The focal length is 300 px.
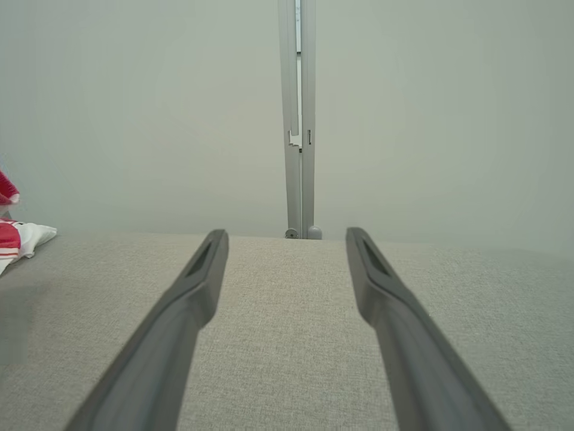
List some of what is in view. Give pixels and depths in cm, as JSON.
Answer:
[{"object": "bench", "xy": [492, 288], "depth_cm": 35.1}]

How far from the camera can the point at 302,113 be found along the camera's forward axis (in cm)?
65.6

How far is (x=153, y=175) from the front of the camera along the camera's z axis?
74.6 cm

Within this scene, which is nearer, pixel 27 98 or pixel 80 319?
pixel 80 319

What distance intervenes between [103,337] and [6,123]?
33.39 inches

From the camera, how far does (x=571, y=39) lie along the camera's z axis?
20.46 inches

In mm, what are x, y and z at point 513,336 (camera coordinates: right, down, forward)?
(218, 116, 284)

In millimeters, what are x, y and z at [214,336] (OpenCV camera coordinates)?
(-70, 117, 283)

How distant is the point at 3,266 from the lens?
392 mm

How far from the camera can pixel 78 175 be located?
2.562 ft

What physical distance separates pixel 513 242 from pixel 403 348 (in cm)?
76.0

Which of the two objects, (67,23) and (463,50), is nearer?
(463,50)

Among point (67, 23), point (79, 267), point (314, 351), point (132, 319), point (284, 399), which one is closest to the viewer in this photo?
point (284, 399)

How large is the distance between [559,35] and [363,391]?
0.70 m

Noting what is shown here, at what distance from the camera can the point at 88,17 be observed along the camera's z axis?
0.64m

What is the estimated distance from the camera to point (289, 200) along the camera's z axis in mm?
709

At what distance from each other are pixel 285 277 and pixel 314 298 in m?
0.05

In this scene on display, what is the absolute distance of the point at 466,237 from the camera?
26.49 inches
